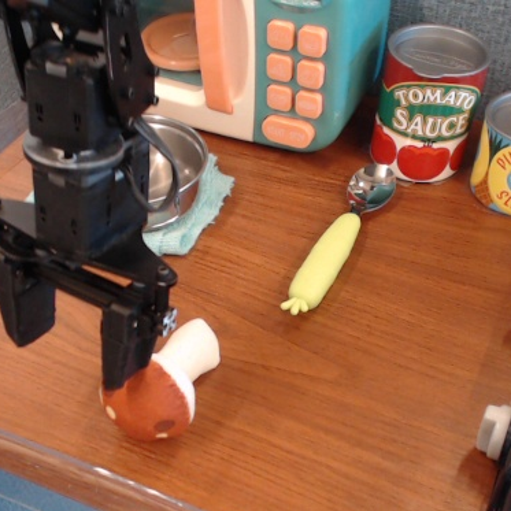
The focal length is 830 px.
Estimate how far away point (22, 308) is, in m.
0.39
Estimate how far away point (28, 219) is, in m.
0.37
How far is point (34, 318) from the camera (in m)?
0.41
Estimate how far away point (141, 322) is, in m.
0.36
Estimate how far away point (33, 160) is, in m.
0.33
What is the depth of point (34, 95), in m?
0.32
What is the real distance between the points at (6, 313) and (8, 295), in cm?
1.2
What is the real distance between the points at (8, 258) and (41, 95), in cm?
8.8
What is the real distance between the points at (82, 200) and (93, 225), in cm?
1.5
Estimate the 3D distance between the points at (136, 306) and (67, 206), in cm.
5.0
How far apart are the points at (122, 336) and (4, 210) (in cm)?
8.2
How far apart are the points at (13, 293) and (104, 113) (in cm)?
10.4
